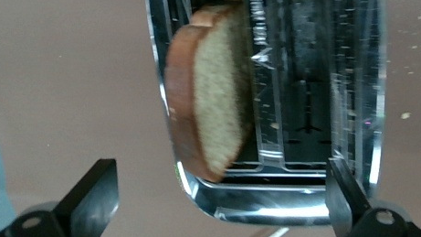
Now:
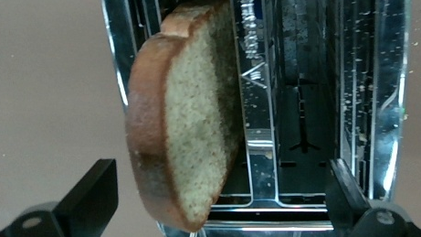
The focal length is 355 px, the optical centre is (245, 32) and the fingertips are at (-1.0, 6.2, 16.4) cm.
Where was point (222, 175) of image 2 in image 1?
[237, 144]
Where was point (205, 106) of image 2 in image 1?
[223, 83]
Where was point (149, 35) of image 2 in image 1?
[181, 25]
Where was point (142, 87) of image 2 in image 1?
[176, 60]
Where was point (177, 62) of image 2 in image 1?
[202, 44]
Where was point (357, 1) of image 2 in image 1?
out of view
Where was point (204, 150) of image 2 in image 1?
[222, 118]
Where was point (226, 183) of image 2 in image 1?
[240, 153]
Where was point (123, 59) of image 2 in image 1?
[161, 45]
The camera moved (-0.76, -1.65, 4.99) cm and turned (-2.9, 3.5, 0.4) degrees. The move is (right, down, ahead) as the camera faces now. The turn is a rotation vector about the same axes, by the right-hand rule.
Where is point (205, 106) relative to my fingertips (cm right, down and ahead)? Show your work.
Match in image 1: (223, 83)
Lens distortion: small
Corrected for the turn = (223, 83) rotated by (2.9, -3.5, -0.4) degrees = (202, 65)
Shift in y = 65 - 106 = -41 px
Pixels from centre = 65 - 32 = 33 px
Depth = (focal length * move down - pixels from centre * move ahead) / shift = (355 * (-1.65) - 33 * 4.99) / (-41) = (-585.75 - 164.67) / (-41) = -750.42 / (-41) = 18.3 cm
Right of the camera = (x - centre x) * depth / focal length = (205 - 245) * 18.3 / 355 = -2.1 cm
Down from the camera = (y - centre y) * depth / focal length = (106 - 32) * 18.3 / 355 = 3.8 cm
From the fingertips = (right, down, depth) - fingertips = (-2.1, 3.8, 18.3) - (-1.0, 6.2, 16.4) = (-1.1, -2.4, 1.9) cm
Between the fingers? no
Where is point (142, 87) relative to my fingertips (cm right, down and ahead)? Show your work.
Match in image 1: (176, 60)
Lens distortion: small
Corrected for the turn = (176, 60) rotated by (2.9, -3.5, -0.4) degrees = (154, 43)
Shift in y = 43 - 87 = -44 px
Pixels from centre = 43 - 32 = 11 px
Depth = (focal length * move down - pixels from centre * move ahead) / shift = (355 * (-1.65) - 11 * 4.99) / (-44) = (-585.75 - 54.89) / (-44) = -640.64 / (-44) = 14.6 cm
Right of the camera = (x - centre x) * depth / focal length = (142 - 245) * 14.6 / 355 = -4.2 cm
Down from the camera = (y - centre y) * depth / focal length = (87 - 32) * 14.6 / 355 = 2.3 cm
From the fingertips = (right, down, depth) - fingertips = (-4.2, 2.3, 14.6) - (-1.0, 6.2, 16.4) = (-3.2, -3.9, -1.8) cm
Between the fingers? no
